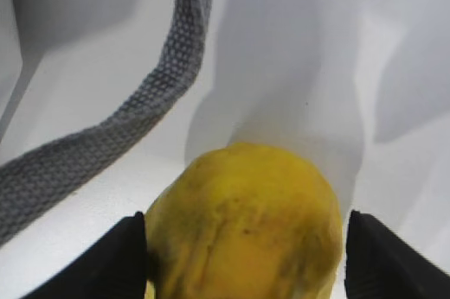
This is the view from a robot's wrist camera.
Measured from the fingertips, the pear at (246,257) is 16 mm away.
